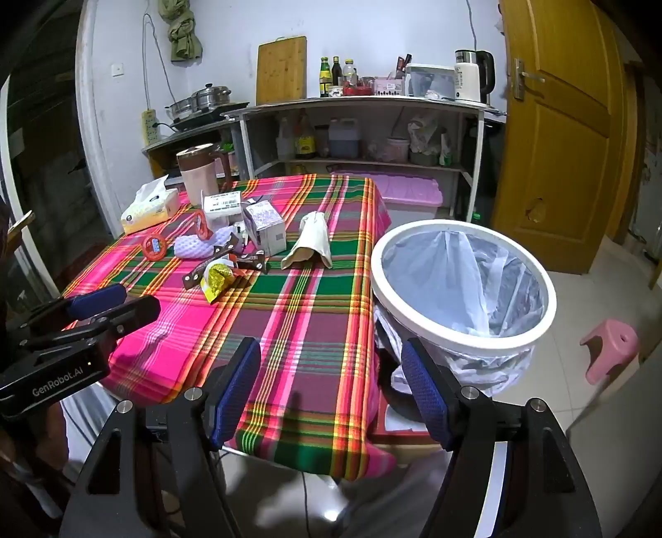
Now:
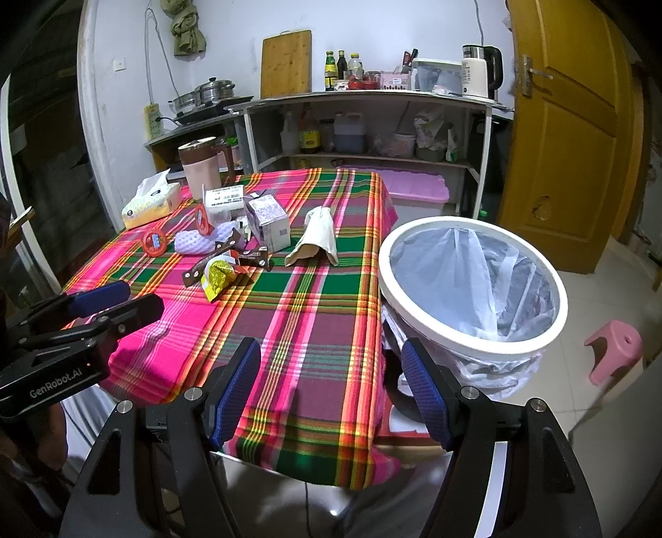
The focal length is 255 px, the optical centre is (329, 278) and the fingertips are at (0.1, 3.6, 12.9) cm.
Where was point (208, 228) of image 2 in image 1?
[207, 233]
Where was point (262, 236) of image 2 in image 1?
[259, 241]
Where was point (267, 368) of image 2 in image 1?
[265, 364]
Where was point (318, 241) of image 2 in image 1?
[313, 244]
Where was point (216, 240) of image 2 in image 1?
[215, 244]
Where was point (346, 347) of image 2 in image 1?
[340, 344]
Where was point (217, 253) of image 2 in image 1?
[215, 256]
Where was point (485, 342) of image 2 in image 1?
[475, 338]
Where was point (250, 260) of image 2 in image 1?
[248, 263]
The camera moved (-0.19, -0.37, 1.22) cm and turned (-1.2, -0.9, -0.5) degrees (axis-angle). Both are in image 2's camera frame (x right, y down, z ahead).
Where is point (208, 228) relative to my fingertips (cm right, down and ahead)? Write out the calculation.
In image 1: (207, 233)
Lens distortion: small
Corrected for the turn = (207, 233) rotated by (1.2, 0.9, 0.5) degrees = (212, 227)
Parallax in x = 212 - 208 = 4 px, too small to triangulate
Estimated depth: about 29.3 cm
Right of the camera: about -15.3 cm
Down from the camera: about -6.3 cm
From the fingertips = (right, down, depth) - fingertips = (-15.3, -6.3, 29.3) - (0.1, 3.6, 12.9) = (-15.4, -9.9, 16.4) cm
If I closed now, would that point be between the fingertips? no
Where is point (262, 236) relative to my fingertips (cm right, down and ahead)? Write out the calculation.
In image 1: (259, 241)
Lens distortion: small
Corrected for the turn = (259, 241) rotated by (1.2, 0.9, 0.5) degrees = (263, 235)
Parallax in x = 263 - 262 = 1 px, too small to triangulate
Estimated depth: about 28.9 cm
Right of the camera: about -7.8 cm
Down from the camera: about -4.8 cm
From the fingertips = (right, down, depth) - fingertips = (-7.8, -4.8, 28.9) - (0.1, 3.6, 12.9) = (-7.9, -8.4, 16.0) cm
If I closed now, would that point be between the fingertips? no
